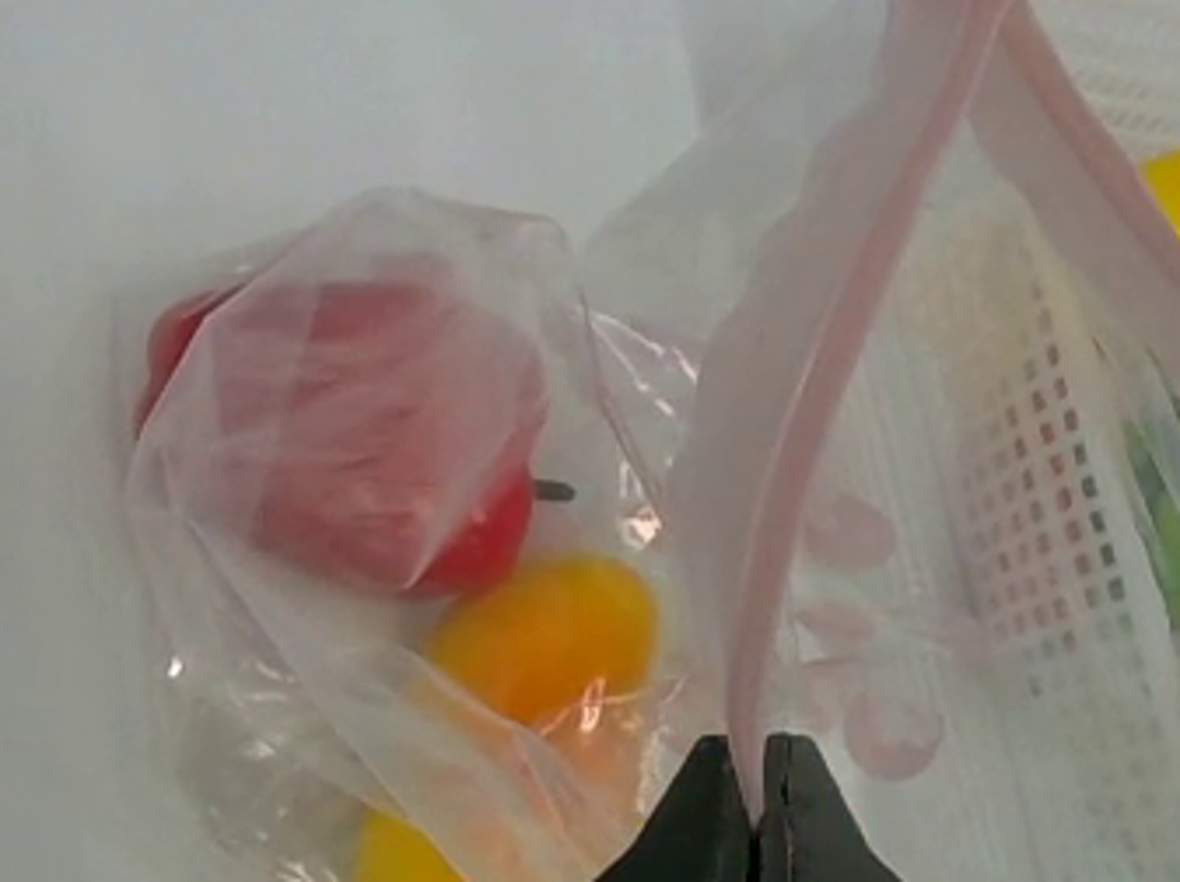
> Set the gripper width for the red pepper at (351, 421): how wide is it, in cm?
About 9.4cm.
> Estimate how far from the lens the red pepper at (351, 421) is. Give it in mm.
That's 335mm.
